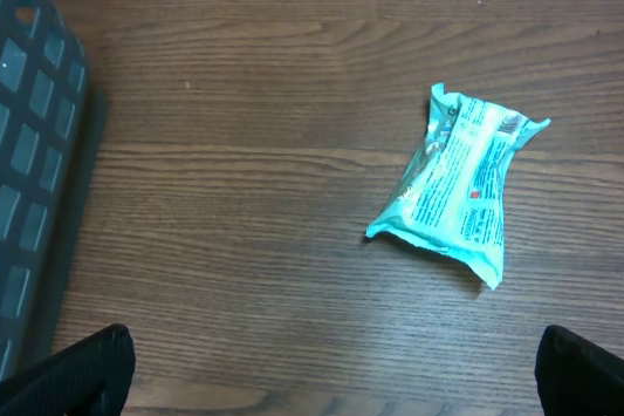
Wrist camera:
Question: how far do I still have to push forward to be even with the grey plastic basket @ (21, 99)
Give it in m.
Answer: 0.133 m

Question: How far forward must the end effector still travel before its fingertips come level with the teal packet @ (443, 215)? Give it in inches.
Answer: 5.0 in

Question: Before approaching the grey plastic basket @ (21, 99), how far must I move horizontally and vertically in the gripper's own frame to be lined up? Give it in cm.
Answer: 16.2 cm left and 3.9 cm up

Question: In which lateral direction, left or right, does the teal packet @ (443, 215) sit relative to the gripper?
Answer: right

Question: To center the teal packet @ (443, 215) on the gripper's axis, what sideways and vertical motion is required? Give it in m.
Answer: 0.066 m right and 0.026 m down

